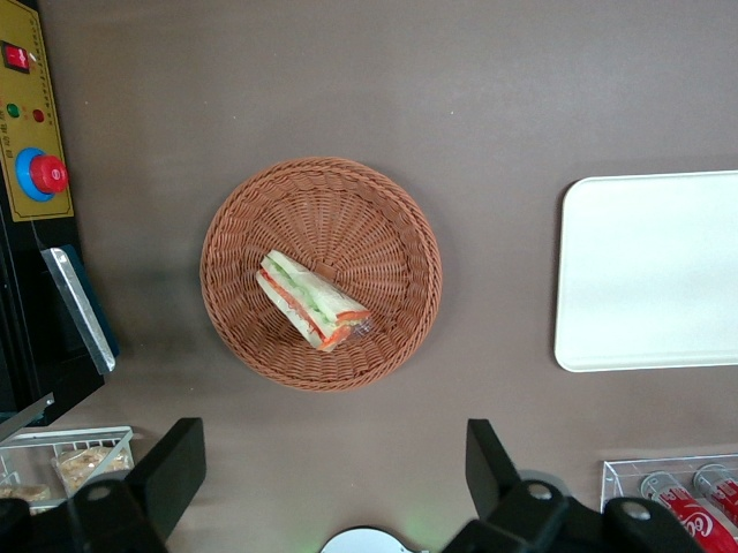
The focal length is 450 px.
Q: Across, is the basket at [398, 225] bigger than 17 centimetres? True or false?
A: True
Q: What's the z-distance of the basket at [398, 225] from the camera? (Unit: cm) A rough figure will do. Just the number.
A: 55
